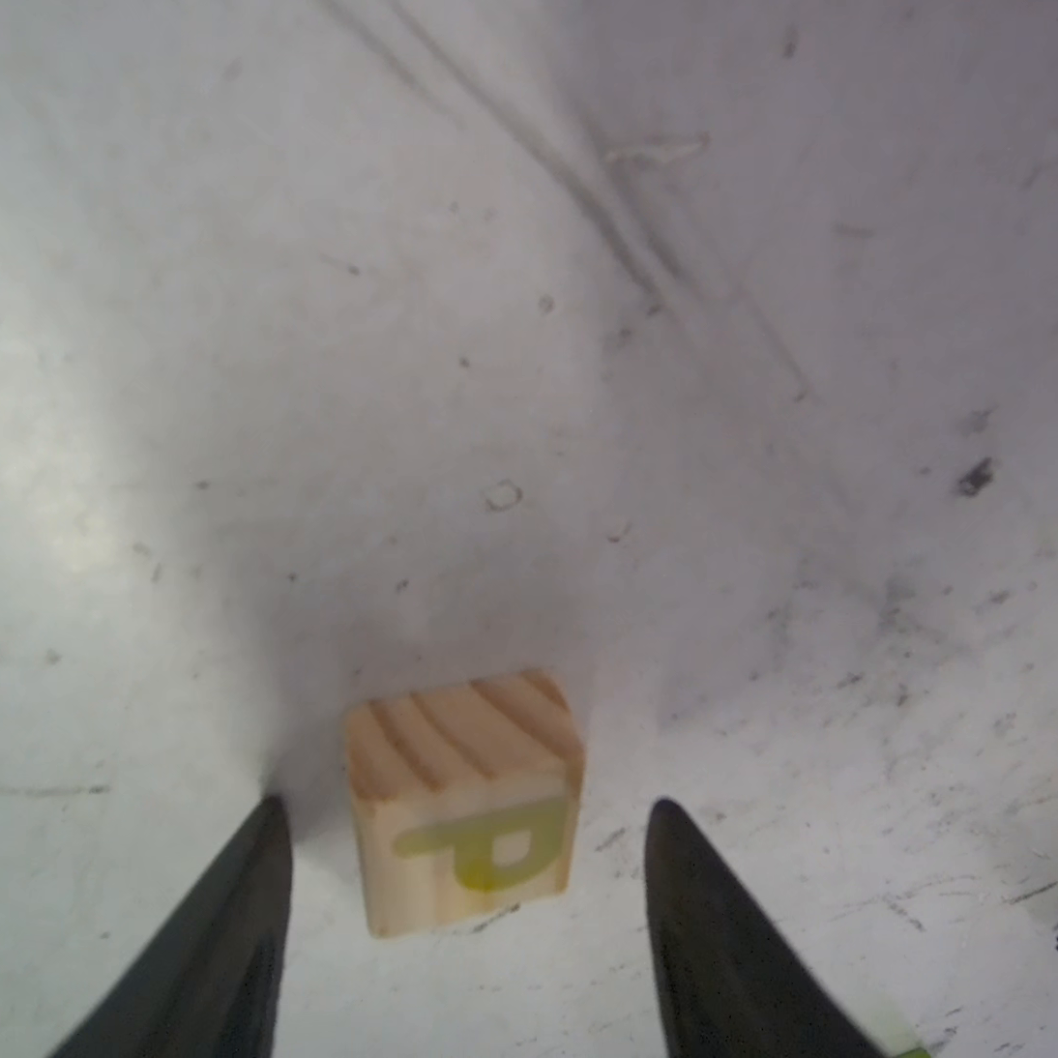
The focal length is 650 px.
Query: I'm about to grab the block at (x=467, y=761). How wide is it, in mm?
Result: 28mm
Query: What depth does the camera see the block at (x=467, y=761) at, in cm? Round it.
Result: Its depth is about 8cm.
